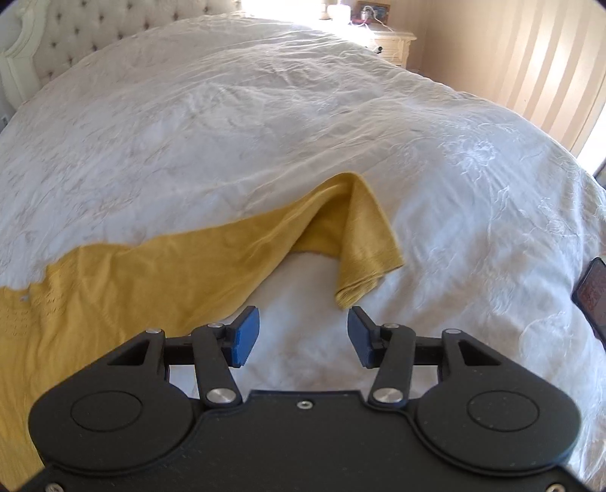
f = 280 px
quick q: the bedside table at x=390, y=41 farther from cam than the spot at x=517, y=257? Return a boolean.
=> True
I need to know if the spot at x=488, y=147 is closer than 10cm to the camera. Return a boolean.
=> False
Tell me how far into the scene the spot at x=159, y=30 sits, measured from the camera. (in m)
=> 0.845m.
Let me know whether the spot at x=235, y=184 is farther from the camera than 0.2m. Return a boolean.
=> True
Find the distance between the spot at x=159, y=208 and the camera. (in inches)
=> The spot at x=159, y=208 sits about 14.2in away.
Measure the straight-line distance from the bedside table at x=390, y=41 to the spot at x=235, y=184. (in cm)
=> It's about 139.4cm.
